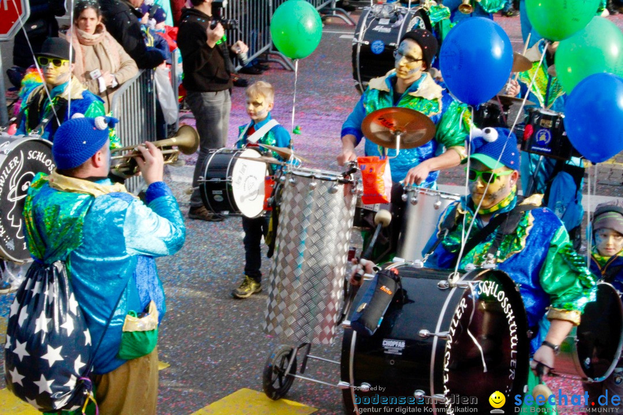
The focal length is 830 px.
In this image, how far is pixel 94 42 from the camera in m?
7.18

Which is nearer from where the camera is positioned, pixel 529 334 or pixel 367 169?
pixel 529 334

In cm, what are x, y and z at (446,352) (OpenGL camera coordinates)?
(58, -63, -359)

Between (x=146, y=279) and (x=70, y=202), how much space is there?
50 cm

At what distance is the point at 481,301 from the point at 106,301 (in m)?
1.66

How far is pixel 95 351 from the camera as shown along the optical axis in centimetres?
351

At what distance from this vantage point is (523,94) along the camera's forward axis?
340 inches

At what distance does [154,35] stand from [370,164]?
15.6ft

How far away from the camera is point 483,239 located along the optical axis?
401cm

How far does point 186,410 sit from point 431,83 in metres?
2.64

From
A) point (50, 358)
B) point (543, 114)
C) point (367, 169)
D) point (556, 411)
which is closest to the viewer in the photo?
point (50, 358)

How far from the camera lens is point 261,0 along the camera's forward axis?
12555mm

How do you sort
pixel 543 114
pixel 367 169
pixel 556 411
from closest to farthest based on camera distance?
pixel 556 411
pixel 367 169
pixel 543 114

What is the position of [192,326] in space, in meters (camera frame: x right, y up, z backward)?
(-0.84, -0.84, -5.86)

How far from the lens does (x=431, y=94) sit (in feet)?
18.0

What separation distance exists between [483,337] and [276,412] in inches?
57.3

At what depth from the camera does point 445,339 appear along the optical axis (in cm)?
356

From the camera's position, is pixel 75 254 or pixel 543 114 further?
pixel 543 114

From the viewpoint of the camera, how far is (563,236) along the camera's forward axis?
387 cm

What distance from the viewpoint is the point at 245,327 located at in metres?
5.86

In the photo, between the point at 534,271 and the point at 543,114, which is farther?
the point at 543,114

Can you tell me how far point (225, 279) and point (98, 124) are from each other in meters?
3.30

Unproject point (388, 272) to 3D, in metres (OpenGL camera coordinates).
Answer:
(0.35, -0.30, -3.75)
